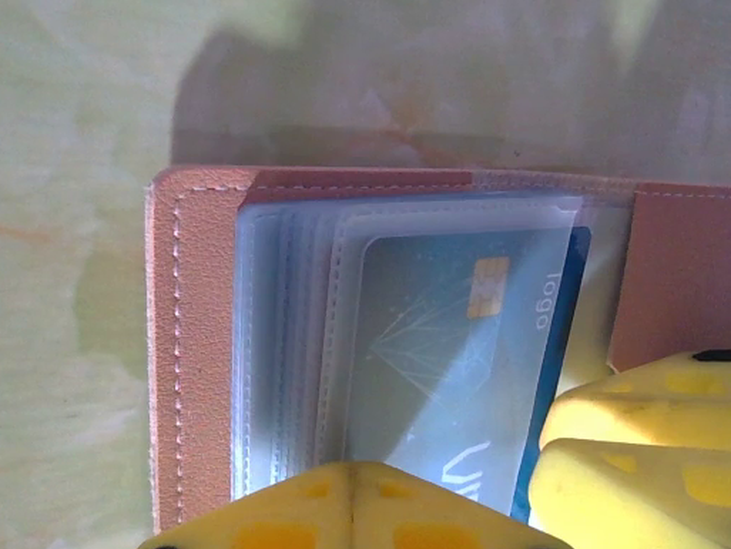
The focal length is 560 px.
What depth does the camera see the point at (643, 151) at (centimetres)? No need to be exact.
14
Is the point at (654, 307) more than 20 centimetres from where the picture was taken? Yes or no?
No.
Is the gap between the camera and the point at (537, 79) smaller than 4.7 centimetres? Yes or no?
No.
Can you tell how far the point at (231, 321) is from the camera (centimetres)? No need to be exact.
8
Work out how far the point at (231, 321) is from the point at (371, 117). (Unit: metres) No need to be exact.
0.04
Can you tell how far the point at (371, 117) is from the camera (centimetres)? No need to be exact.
9
